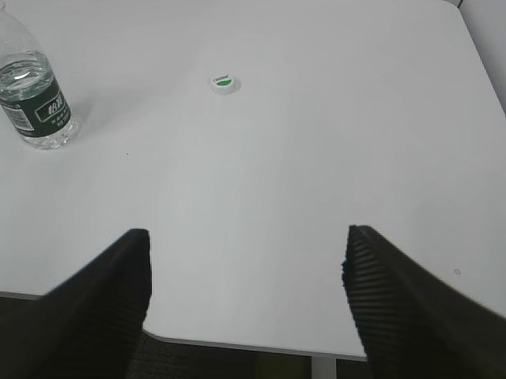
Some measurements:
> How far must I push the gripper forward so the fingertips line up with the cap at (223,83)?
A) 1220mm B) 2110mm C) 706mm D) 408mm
D) 408mm
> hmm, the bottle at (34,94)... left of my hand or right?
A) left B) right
A) left
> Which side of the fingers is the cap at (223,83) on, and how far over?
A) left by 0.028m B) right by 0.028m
A) left by 0.028m
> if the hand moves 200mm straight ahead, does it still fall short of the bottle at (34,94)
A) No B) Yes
B) Yes
